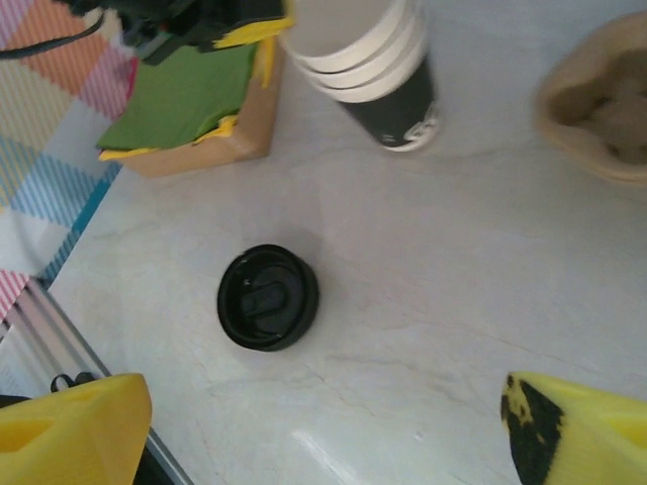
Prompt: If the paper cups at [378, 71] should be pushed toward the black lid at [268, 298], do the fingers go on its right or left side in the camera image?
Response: right

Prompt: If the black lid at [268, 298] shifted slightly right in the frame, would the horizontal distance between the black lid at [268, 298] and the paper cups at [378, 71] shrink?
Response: yes

